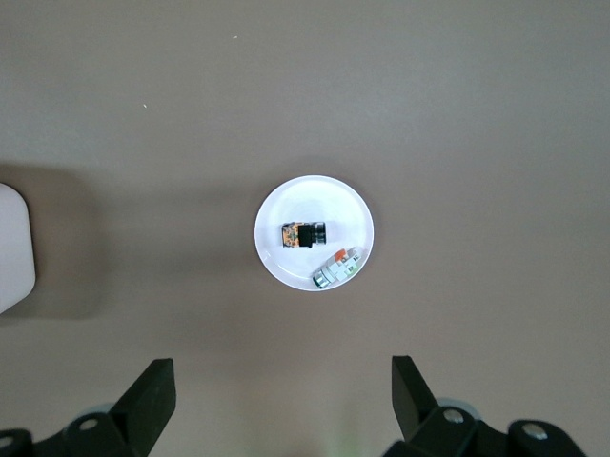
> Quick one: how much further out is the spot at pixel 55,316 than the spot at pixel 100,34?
Roughly 10.1 centimeters.
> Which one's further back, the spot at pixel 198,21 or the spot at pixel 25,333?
The spot at pixel 25,333.
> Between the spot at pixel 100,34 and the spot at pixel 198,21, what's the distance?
Roughly 14.4 centimeters.
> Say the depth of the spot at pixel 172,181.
Roughly 57.3 centimeters.
